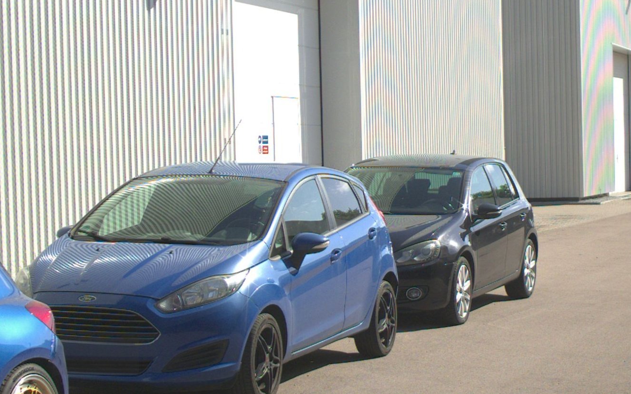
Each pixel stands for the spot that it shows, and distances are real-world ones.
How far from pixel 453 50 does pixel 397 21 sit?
3.25 meters

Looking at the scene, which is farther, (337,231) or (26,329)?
(337,231)

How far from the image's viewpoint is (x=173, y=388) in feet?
30.9

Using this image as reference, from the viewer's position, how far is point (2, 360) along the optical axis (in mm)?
6884

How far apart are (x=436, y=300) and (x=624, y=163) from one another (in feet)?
109

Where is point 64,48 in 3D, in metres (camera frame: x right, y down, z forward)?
(-2.59, -1.53, 16.91)

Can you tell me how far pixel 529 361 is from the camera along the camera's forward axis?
1231 cm

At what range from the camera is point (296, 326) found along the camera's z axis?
10261mm

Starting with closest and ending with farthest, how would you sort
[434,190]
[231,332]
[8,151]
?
1. [231,332]
2. [8,151]
3. [434,190]

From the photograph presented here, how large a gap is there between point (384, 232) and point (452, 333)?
223 centimetres

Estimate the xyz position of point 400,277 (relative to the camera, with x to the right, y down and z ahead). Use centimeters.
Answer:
(65, 61, 1245)

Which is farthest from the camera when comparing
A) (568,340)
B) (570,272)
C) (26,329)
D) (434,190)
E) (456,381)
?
(570,272)

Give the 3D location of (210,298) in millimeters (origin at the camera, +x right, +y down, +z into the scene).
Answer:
(-617, 596, 9603)

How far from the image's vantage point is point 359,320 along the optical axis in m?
11.4

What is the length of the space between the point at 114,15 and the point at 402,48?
10.2m

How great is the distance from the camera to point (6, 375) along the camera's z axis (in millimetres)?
6970

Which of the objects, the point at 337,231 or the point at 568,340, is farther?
the point at 568,340

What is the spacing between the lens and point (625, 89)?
1833 inches

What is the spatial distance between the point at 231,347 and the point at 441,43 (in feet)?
67.7

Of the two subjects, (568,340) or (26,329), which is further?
(568,340)

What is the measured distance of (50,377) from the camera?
7.22 metres

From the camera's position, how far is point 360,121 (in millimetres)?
26181

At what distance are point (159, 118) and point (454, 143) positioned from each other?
12112mm
